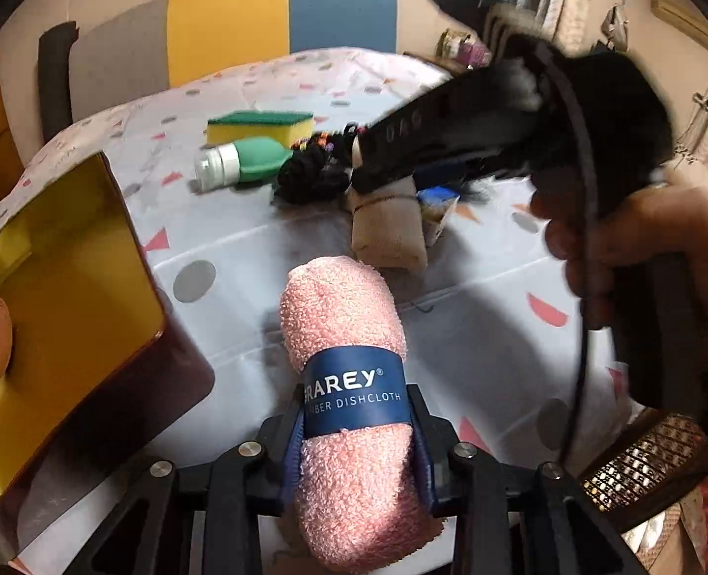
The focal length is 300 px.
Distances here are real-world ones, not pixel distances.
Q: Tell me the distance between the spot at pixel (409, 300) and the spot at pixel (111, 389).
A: 157 mm
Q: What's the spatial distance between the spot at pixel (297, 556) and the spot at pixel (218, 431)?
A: 67 mm
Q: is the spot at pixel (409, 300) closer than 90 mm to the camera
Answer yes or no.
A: no
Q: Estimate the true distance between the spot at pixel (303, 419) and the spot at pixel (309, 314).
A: 41 mm
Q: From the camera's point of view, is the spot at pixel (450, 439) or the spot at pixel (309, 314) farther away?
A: the spot at pixel (309, 314)
